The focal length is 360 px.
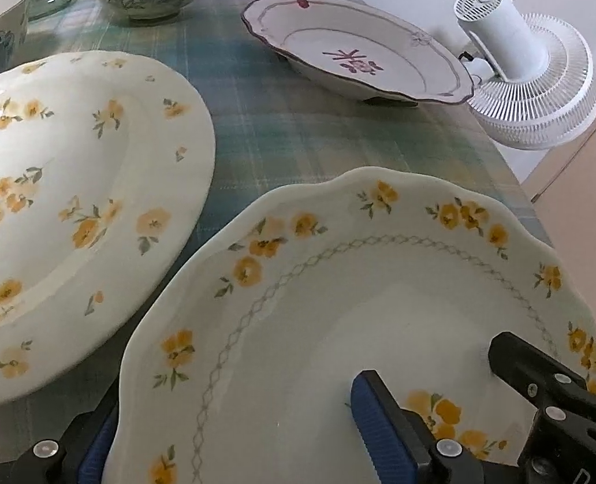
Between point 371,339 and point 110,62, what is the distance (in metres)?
0.19

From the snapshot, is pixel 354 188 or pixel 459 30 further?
pixel 459 30

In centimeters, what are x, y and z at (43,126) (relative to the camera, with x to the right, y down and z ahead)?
(-14.0, -7.1, 15.6)

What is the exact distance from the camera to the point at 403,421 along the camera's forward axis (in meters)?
0.08

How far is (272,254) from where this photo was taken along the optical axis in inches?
4.70

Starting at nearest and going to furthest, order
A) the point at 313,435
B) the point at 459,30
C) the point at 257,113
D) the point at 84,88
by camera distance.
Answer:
the point at 313,435 < the point at 84,88 < the point at 257,113 < the point at 459,30

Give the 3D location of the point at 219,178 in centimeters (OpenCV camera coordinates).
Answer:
(-3.8, -3.1, 16.8)

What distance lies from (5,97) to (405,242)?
235mm

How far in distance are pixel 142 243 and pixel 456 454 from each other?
0.11 metres

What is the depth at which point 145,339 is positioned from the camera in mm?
85

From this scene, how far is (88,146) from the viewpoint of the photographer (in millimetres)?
153

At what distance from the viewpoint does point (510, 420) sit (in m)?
0.12

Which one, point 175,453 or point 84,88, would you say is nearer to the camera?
point 175,453

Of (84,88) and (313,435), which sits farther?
(84,88)

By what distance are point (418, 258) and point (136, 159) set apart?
0.412ft

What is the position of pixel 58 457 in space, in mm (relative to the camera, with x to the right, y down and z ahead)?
(-53, 48, 56)

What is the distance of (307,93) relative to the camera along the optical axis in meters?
0.22

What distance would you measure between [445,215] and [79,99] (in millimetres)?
196

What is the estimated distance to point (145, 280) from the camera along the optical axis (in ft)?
0.32

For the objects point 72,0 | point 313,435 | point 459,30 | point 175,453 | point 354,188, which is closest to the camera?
point 175,453

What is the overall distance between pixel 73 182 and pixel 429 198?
0.526 ft

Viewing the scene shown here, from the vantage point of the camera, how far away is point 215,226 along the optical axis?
15.2 centimetres

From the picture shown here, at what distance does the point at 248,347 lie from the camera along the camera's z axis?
0.11m
